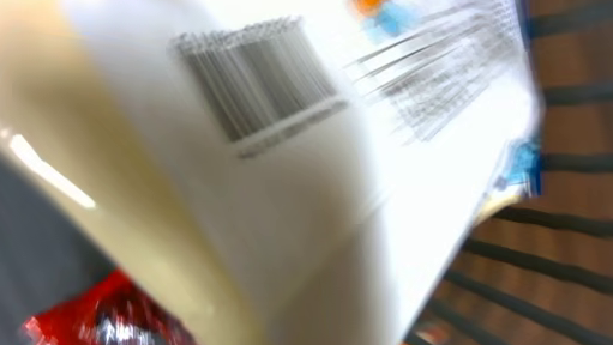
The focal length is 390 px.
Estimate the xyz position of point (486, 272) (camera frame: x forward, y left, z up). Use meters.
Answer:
(0.259, -0.122, -0.068)

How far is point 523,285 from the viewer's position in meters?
0.24

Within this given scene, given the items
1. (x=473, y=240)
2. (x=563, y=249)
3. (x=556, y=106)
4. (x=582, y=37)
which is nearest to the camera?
(x=582, y=37)

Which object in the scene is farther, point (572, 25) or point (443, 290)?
point (443, 290)

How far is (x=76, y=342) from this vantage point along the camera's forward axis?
0.645 ft

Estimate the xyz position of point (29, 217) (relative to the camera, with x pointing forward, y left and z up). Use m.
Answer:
(0.210, 0.147, -0.024)

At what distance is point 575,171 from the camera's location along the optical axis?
192 millimetres

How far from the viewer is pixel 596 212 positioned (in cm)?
18.9

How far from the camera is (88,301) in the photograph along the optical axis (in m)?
0.20

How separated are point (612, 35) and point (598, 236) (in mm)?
99

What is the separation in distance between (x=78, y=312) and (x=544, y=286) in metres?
0.26

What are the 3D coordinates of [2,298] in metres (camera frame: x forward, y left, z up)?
(0.209, 0.160, -0.067)

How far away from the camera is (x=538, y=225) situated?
221 mm

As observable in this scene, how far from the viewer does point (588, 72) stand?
170 mm

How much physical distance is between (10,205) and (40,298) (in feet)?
0.17

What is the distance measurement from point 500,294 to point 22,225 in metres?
0.28

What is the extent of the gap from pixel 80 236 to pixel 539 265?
266mm

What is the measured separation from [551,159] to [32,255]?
11.09 inches

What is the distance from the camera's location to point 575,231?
0.664 feet

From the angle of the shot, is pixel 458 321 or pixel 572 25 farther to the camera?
pixel 458 321

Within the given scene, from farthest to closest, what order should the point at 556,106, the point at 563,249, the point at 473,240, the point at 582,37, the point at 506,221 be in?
the point at 473,240
the point at 506,221
the point at 563,249
the point at 556,106
the point at 582,37

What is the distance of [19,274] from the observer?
210 millimetres

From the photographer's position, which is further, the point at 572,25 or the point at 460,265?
the point at 460,265
